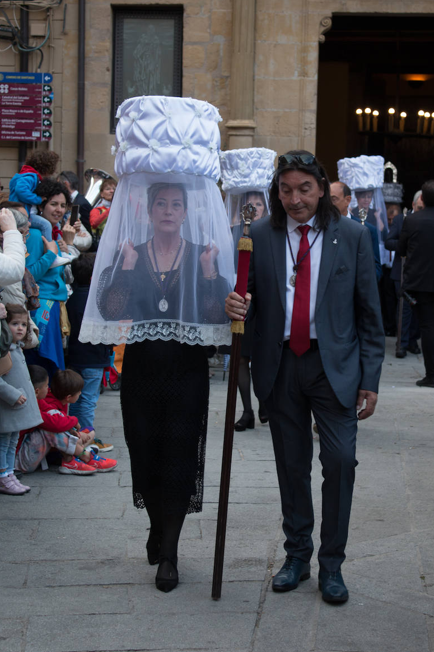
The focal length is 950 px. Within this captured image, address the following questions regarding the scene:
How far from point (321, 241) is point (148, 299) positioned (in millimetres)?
805

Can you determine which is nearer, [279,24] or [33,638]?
[33,638]

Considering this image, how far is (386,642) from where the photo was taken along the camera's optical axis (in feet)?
12.1

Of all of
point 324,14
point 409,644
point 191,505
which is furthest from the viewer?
point 324,14

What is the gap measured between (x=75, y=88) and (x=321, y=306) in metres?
10.8

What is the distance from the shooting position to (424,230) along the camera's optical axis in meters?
10.2

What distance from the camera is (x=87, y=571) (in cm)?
450

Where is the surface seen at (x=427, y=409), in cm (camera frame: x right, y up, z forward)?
(192, -76, 861)

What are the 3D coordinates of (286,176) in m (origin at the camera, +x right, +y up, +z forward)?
(0.30, 0.65, 4.12)

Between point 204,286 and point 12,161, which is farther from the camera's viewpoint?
point 12,161

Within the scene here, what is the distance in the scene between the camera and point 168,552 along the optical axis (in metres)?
4.29

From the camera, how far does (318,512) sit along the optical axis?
5392mm

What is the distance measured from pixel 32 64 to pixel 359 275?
36.0 ft

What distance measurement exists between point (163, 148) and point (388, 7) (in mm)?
10713

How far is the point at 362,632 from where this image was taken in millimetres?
3788

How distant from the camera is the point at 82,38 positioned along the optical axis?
45.3ft

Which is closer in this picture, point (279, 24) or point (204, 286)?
point (204, 286)

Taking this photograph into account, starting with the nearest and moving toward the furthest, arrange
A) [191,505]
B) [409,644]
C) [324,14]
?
[409,644], [191,505], [324,14]

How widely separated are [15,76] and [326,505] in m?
11.1

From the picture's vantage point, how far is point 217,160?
4.30m

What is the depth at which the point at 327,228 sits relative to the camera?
4156 mm

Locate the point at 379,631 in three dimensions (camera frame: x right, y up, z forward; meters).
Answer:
(0.65, -1.22, 3.80)

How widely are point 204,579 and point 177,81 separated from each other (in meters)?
11.1
